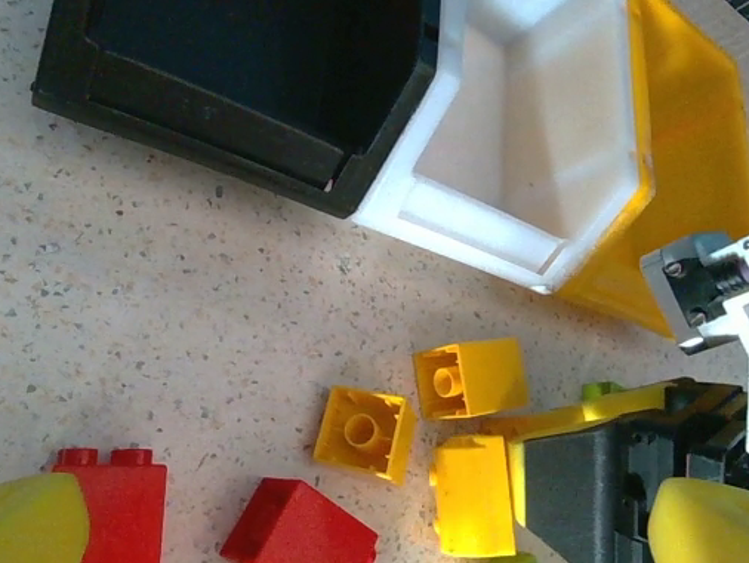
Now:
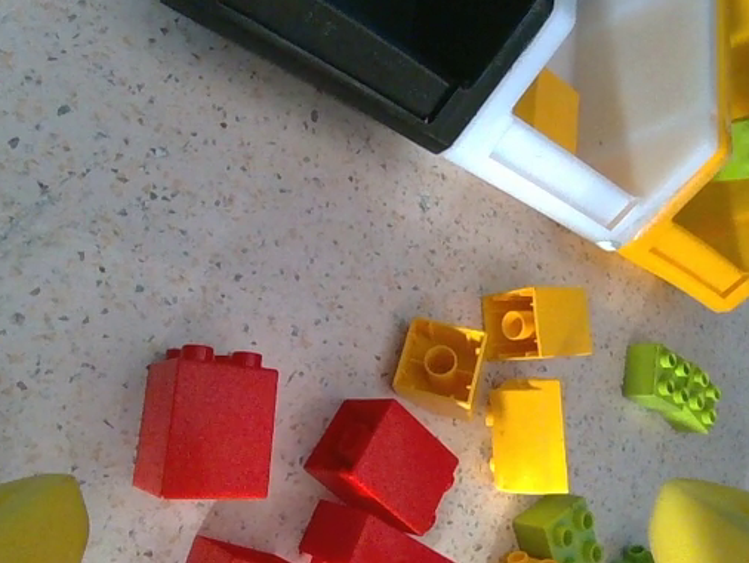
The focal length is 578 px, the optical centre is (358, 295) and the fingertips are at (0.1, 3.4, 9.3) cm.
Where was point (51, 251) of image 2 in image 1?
out of view
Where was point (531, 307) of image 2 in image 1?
[457, 364]
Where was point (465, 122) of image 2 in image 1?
[366, 186]
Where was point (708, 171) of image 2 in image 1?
[633, 208]
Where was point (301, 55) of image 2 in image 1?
[183, 140]
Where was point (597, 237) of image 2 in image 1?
[529, 283]
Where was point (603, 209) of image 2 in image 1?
[530, 255]
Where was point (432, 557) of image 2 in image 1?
out of view
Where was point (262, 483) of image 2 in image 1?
out of view
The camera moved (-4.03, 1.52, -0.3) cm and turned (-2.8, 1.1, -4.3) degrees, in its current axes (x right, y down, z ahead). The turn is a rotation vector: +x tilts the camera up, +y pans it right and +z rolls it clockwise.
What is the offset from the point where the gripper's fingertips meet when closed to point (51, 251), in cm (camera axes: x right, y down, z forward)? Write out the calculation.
Match in image 1: out of view, so can't triangulate
Depth ≈ 17.5 cm
Right of the camera = (x - centre x) × depth / focal length = (51 - 358) × 17.5 / 578 = -9.3 cm
Down from the camera = (y - centre y) × depth / focal length = (251 - 295) × 17.5 / 578 = -1.3 cm
From the fingertips = (right, down, depth) - fingertips = (-9.3, -1.3, 17.5) - (0.1, 3.4, 9.3) = (-9.4, -4.7, 8.2) cm
Would closing now pinch that exact spot? no
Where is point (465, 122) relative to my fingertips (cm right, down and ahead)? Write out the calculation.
Match in image 1: (366, 186)
Lens distortion: small
Without the rotation = (366, 186) rotated by (2.8, -1.1, 4.3) degrees = (364, 157)
Parallax in x = 364 - 465 = -101 px
Pixels from centre = 364 - 358 = 6 px
Depth = (focal length × move right - pixels from centre × move ahead) / parallax = (578 × (-4.03) - 6 × (-0.3)) / (-101) = (-2329.34 - (-1.8)) / (-101) = -2327.54 / (-101) = 23.0 cm
Right of the camera = (x - centre x) × depth / focal length = (465 - 358) × 23.0 / 578 = 4.3 cm
Down from the camera = (y - centre y) × depth / focal length = (122 - 295) × 23.0 / 578 = -6.9 cm
From the fingertips = (right, down, depth) - fingertips = (4.3, -6.9, 23.0) - (0.1, 3.4, 9.3) = (4.2, -10.3, 13.7) cm
Would closing now pinch that exact spot? no
